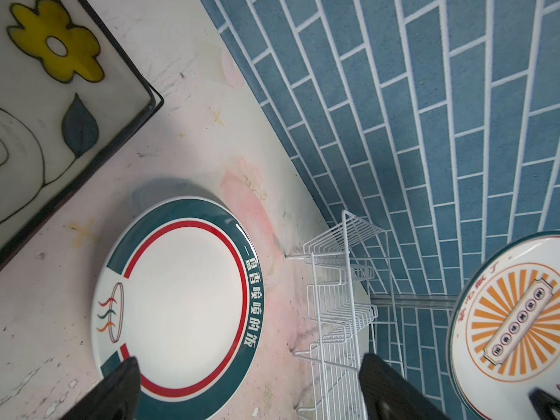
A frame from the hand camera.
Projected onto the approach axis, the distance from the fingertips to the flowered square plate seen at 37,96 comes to 0.104 meters.
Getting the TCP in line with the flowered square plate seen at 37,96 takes 0.128 meters to the left and 0.091 meters up.
